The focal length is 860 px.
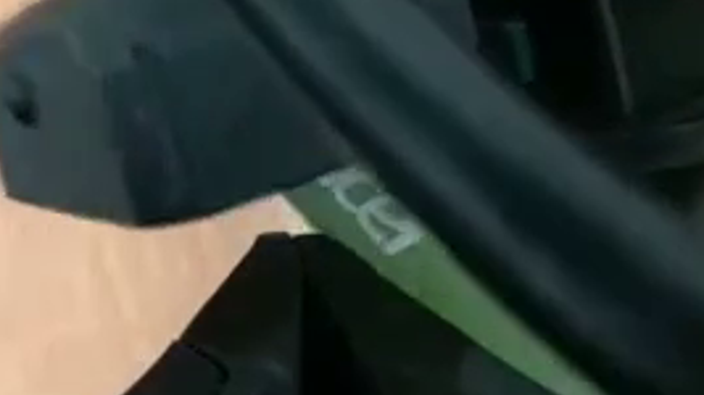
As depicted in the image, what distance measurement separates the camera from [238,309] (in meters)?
0.081

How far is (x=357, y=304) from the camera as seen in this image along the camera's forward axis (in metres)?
0.085

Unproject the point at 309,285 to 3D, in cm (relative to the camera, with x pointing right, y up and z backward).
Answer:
(-0.5, -0.9, -9.0)

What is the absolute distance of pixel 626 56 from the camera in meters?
0.110

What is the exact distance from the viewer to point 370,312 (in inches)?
3.25

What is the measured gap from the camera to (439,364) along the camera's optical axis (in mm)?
73

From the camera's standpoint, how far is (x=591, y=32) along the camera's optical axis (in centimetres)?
11.0

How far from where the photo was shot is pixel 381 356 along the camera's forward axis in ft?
0.244

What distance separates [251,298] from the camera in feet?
0.276

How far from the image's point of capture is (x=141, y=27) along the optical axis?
0.242 feet
